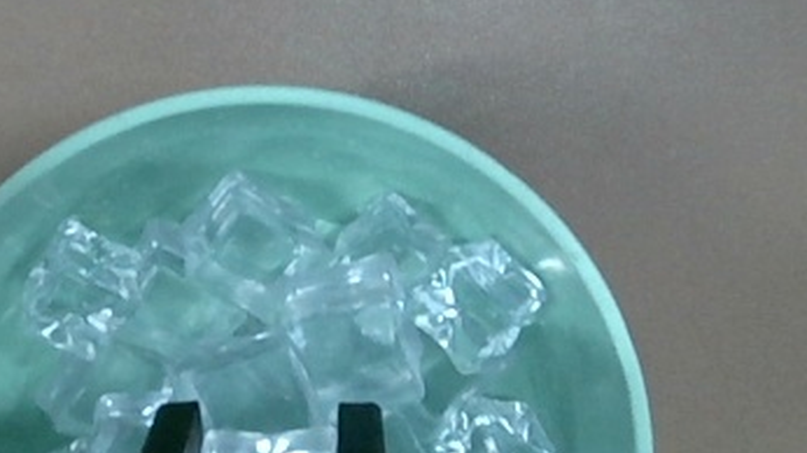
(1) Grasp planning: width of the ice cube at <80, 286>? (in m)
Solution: 0.020 metres
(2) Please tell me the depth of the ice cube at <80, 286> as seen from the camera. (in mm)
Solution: 176 millimetres
